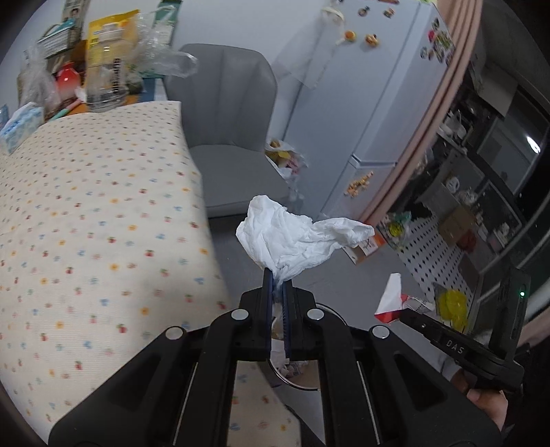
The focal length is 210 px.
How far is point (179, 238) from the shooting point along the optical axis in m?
0.190

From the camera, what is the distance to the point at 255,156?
2.987 feet

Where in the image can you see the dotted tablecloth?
[86,206]

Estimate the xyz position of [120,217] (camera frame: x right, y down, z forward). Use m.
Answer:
(-0.163, -0.004, 0.181)

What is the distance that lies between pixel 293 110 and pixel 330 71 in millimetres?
343

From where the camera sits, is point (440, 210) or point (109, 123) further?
point (440, 210)

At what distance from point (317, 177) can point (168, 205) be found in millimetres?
981

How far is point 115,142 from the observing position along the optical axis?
0.857 feet

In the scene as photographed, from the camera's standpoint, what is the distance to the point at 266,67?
75.9 centimetres

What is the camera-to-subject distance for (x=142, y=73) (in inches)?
14.49

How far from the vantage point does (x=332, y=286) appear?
109.4 cm

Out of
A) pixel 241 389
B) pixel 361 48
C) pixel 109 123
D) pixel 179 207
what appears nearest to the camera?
pixel 241 389

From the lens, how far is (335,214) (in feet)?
3.691

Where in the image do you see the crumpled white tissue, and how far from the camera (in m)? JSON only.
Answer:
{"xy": [292, 240], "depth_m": 0.128}

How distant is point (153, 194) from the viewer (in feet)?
0.709

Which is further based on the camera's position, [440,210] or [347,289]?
[440,210]

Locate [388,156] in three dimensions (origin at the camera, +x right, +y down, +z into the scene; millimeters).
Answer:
(601, -338, 966)

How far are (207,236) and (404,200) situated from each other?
174.9 centimetres

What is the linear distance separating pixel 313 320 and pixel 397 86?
900mm
